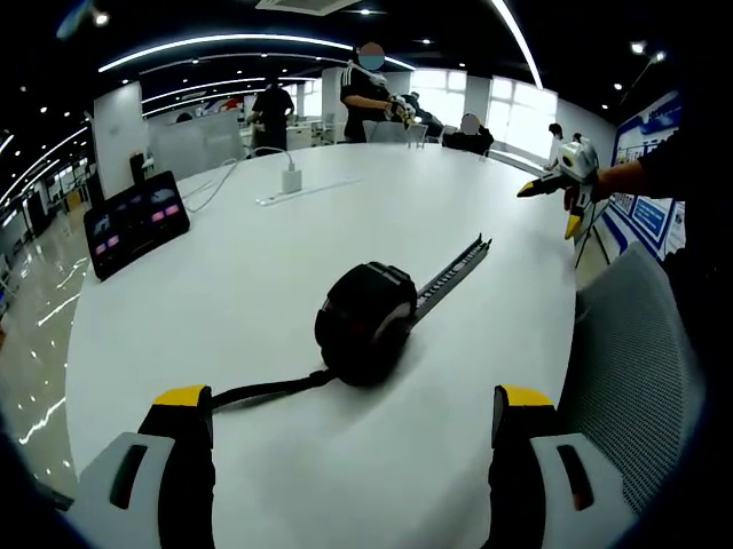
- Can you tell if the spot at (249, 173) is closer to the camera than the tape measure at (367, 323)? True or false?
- False.
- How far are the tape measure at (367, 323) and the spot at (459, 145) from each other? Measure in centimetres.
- 201.7 centimetres
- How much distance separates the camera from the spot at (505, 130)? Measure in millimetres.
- Around 4044 millimetres.
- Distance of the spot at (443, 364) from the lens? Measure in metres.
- Approximately 0.206 metres.
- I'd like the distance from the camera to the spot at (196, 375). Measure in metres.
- 0.174 metres from the camera.
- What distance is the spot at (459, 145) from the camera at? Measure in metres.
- Approximately 1.635 metres.
